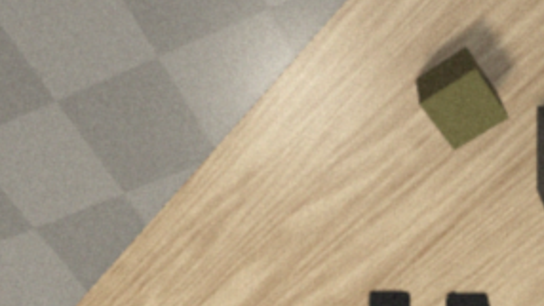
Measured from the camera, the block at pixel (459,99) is 21.4 cm away.
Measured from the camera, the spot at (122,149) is 28.2 cm away.
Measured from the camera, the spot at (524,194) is 25.9 cm away.
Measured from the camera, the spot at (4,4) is 25.5 cm away.
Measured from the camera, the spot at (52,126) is 28.2 cm away.
